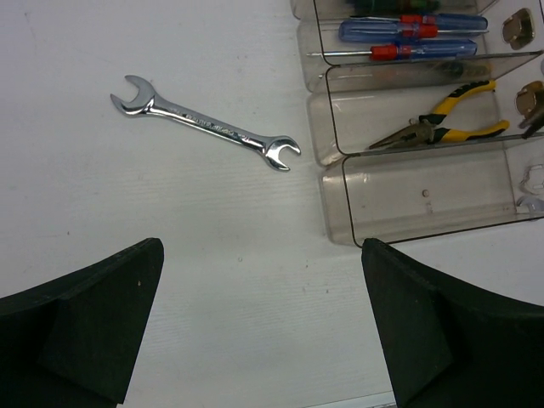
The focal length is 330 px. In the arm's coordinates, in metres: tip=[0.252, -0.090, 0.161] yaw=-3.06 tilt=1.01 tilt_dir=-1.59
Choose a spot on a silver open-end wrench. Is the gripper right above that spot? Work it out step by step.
Silver open-end wrench: at (148, 104)
Going straight down, the gripper lands at: (238, 246)
Error right in the image ≈ -0.086 m
Error up in the image ≈ 0.131 m
Image right, in the arm's axes = (cos(yaw), sin(yaw)) = (cos(-3.06), sin(-3.06)) = (-0.997, -0.082)
Image up, in the arm's axes = (-sin(yaw), cos(yaw)) = (0.082, -0.997)
Move = error right * image right + error up * image up = -0.086 * (-0.997, -0.082) + 0.131 * (0.082, -0.997) = (0.096, -0.124) m
Goal = tip + move = (0.252, -0.090) + (0.096, -0.124) = (0.348, -0.214) m
Distance to move = sqrt(0.096^2 + (-0.124)^2) = 0.157 m
Lined up (within 0.02 m)? 0.157 >= 0.02, so no
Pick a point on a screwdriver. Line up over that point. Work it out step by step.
Screwdriver: at (426, 48)
Going straight down, the gripper lands at: (238, 246)
Error right in the image ≈ 0.190 m
Error up in the image ≈ 0.203 m
Image right, in the arm's axes = (cos(yaw), sin(yaw)) = (cos(-3.06), sin(-3.06)) = (-0.997, -0.082)
Image up, in the arm's axes = (-sin(yaw), cos(yaw)) = (0.082, -0.997)
Move = error right * image right + error up * image up = 0.190 * (-0.997, -0.082) + 0.203 * (0.082, -0.997) = (-0.173, -0.218) m
Goal = tip + move = (0.252, -0.090) + (-0.173, -0.218) = (0.079, -0.308) m
Distance to move = sqrt((-0.173)^2 + (-0.218)^2) = 0.278 m
Lined up already (within 0.02 m)? 0.278 >= 0.02, so no
